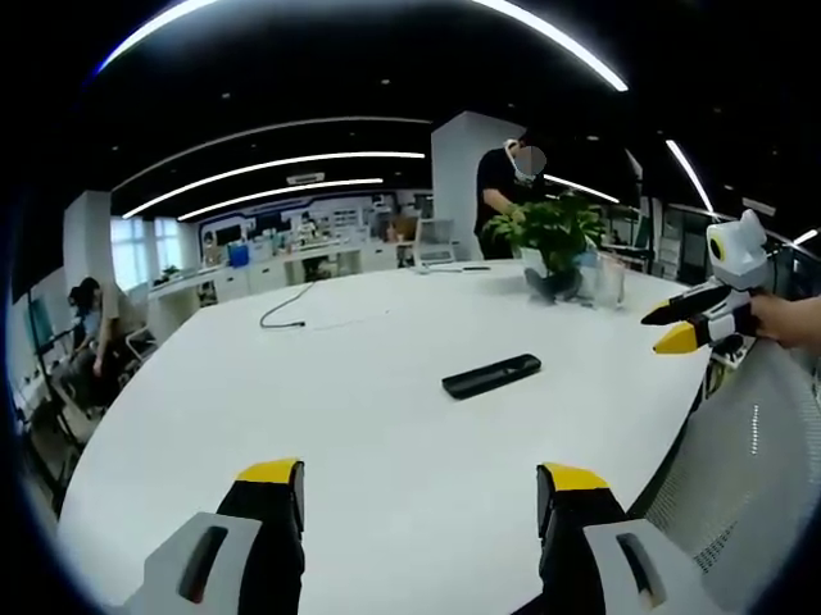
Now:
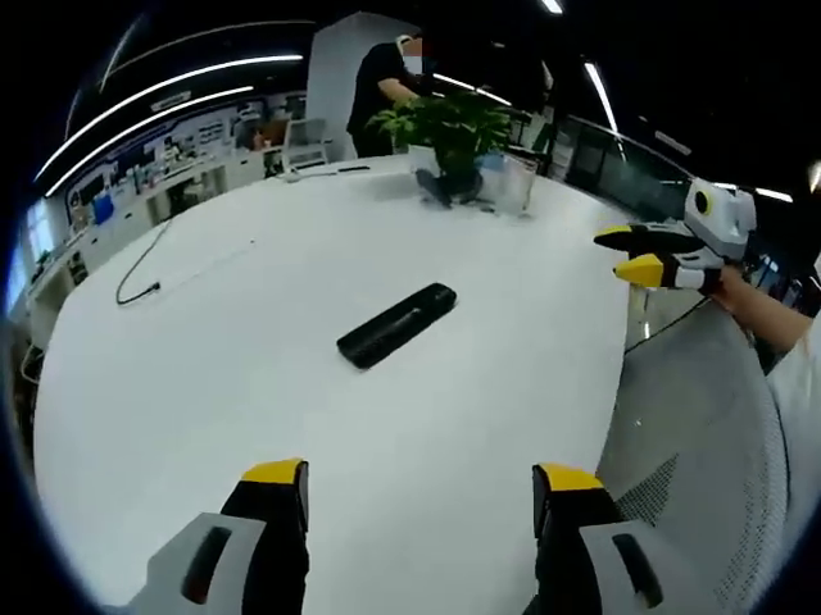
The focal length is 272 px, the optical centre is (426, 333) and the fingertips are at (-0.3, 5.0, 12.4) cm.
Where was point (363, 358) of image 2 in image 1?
[460, 393]
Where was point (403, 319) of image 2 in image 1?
[496, 373]
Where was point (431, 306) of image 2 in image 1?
[520, 369]
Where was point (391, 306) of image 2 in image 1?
[489, 364]
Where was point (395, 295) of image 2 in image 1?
[493, 358]
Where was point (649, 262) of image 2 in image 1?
[681, 328]
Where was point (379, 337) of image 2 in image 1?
[475, 382]
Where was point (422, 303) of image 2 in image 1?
[514, 365]
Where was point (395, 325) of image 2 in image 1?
[489, 376]
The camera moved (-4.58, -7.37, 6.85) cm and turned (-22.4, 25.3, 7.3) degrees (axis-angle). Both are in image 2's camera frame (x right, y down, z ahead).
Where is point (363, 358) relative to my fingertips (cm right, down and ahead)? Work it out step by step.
Same point in image 1: (460, 393)
Lens distortion: small
With the camera's turn undone = (460, 393) rotated by (22.4, -25.3, -7.3) degrees = (336, 287)
Disparity in y = 287 - 358 = -71 px
Pixels from centre = 287 - 333 = -46 px
Depth = (focal length * move down - pixels from centre * move ahead) / disparity = (272 * (-7.37) - (-46) * 6.85) / (-71) = (-2004.64 - (-315.1)) / (-71) = -1689.54 / (-71) = 23.8 cm
Right of the camera = (x - centre x) * depth / focal length = (363 - 426) * 23.8 / 272 = -5.5 cm
Down from the camera = (y - centre y) * depth / focal length = (358 - 333) * 23.8 / 272 = 2.2 cm
From the fingertips = (right, down, depth) - fingertips = (-5.5, 2.2, 23.8) - (-0.3, 5.0, 12.4) = (-5.2, -2.8, 11.4) cm
Is that point where the fingertips would close? no
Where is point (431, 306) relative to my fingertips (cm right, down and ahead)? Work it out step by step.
Same point in image 1: (520, 369)
Lens distortion: small
With the camera's turn undone = (520, 369) rotated by (22.4, -25.3, -7.3) degrees = (393, 256)
Disparity in y = 256 - 306 = -50 px
Pixels from centre = 256 - 333 = -77 px
Depth = (focal length * move down - pixels from centre * move ahead) / disparity = (272 * (-7.37) - (-77) * 6.85) / (-50) = (-2004.64 - (-527.45)) / (-50) = -1477.19 / (-50) = 29.5 cm
Right of the camera = (x - centre x) * depth / focal length = (431 - 426) * 29.5 / 272 = 0.5 cm
Down from the camera = (y - centre y) * depth / focal length = (306 - 333) * 29.5 / 272 = -2.9 cm
From the fingertips = (right, down, depth) - fingertips = (0.5, -2.9, 29.5) - (-0.3, 5.0, 12.4) = (0.8, -7.9, 17.1) cm
Is that point where the fingertips would close? no
